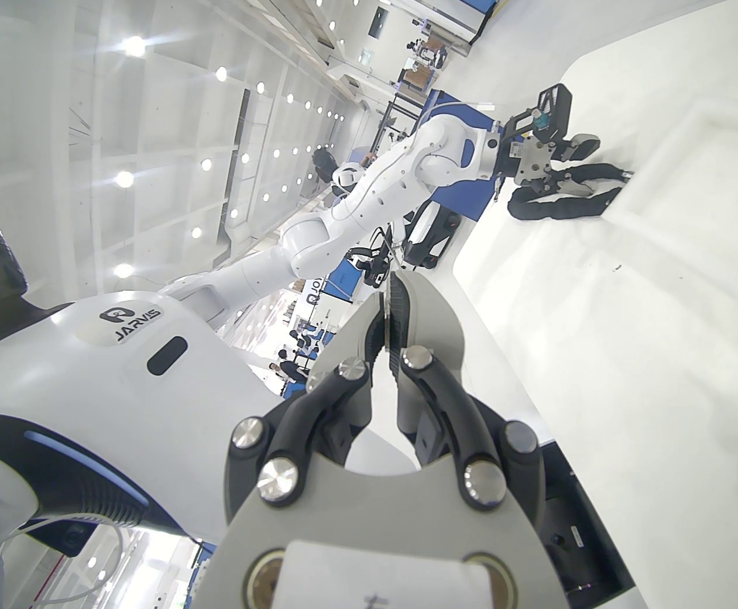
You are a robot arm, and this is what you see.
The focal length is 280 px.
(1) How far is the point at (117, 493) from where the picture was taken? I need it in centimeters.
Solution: Approximately 26.6 cm.
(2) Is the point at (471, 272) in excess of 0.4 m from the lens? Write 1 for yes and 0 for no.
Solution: 1
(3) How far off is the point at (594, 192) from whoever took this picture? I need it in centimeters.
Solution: Approximately 41.4 cm.
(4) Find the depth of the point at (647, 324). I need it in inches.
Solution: Approximately 11.1 in.
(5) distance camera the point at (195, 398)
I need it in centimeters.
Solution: Approximately 34.4 cm.
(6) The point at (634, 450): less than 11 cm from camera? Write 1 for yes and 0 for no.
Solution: 0
